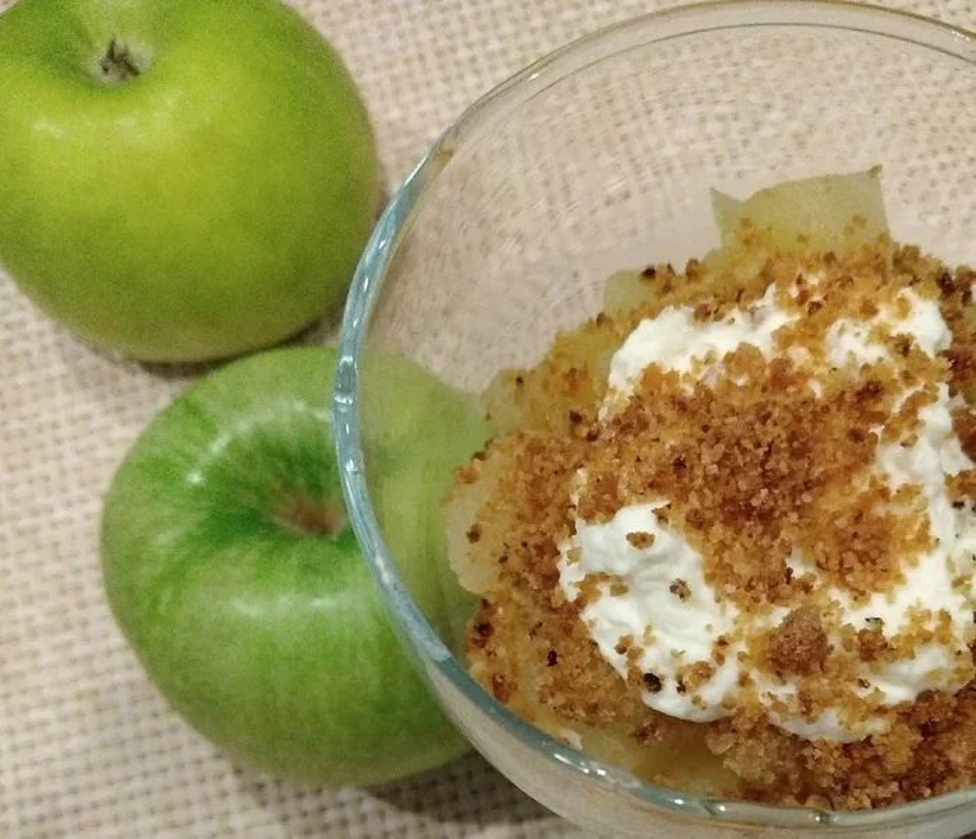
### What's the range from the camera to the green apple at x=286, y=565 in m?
0.308

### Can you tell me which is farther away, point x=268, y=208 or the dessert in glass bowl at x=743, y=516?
point x=268, y=208

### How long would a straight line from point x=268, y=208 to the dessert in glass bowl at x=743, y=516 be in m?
0.114

